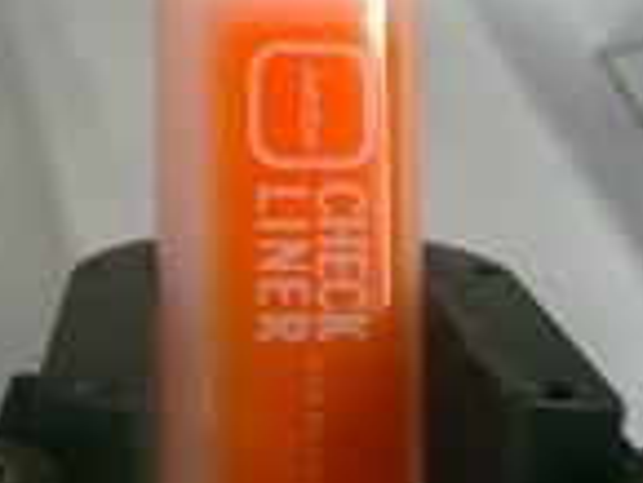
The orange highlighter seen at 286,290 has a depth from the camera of 8.1 centimetres.
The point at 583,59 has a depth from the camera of 24.9 centimetres.
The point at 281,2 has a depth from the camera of 8.2 centimetres.
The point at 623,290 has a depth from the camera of 21.1 centimetres.
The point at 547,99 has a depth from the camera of 23.8 centimetres.
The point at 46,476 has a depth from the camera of 6.5 centimetres.
